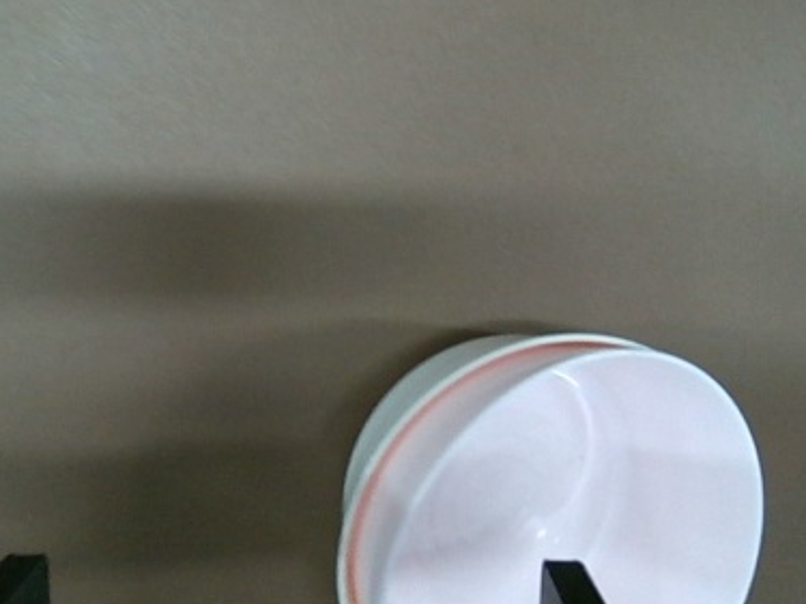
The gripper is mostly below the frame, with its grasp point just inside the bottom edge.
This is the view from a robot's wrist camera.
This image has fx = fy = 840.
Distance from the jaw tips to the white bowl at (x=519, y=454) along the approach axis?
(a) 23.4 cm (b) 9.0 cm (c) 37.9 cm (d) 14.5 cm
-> b
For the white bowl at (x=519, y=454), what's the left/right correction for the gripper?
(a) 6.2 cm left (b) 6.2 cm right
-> b
